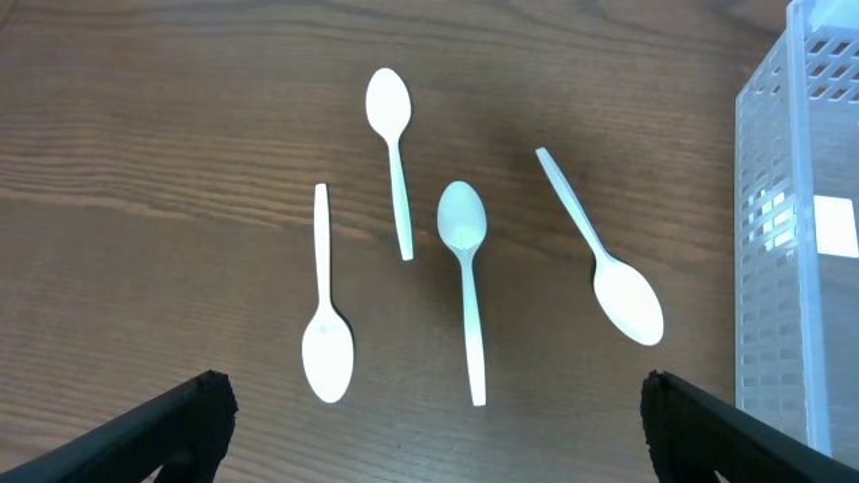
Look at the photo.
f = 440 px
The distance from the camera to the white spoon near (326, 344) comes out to 12.5 inches.
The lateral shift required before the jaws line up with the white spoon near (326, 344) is 3.0 inches to the left.
